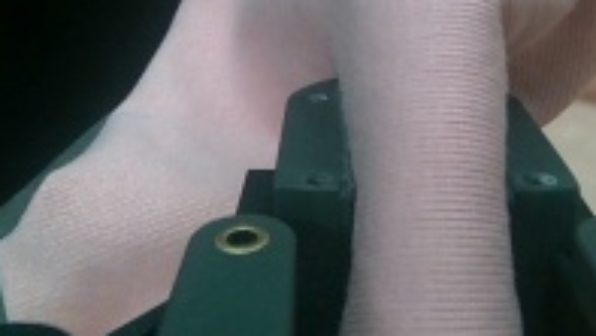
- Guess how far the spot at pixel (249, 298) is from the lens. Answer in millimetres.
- 63 mm
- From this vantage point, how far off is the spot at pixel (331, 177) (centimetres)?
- 8 cm
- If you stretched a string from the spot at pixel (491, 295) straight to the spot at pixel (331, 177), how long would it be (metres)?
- 0.02 m
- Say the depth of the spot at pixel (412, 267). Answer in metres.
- 0.07 m
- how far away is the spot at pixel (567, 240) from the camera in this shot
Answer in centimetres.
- 7 cm
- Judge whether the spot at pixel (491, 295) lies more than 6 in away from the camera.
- no
